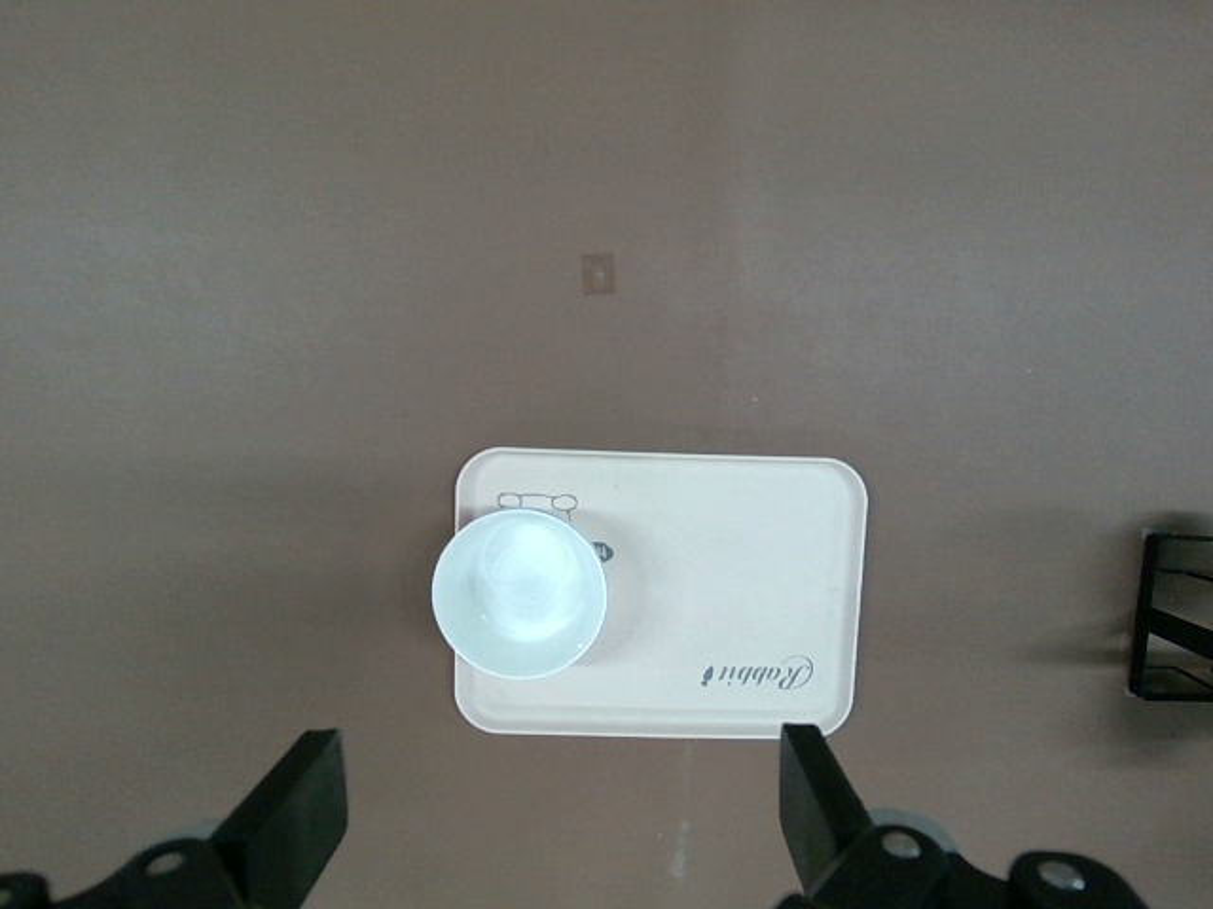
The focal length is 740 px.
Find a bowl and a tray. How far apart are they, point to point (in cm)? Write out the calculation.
Bowl: pixel (518, 589), depth ≈ 54.3 cm
Tray: pixel (759, 567), depth ≈ 56.0 cm
Gap in the image plane ≈ 18.2 cm
Depth gap = 56.0 - 54.3 = 1.7 cm
Straight-line distance = sqrt(gap in the image plane^2 + depth gap^2) = sqrt(18.2^2 + 1.7^2) = 18.3 cm
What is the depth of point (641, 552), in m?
0.557
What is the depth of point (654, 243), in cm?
53.3
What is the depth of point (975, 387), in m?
0.549
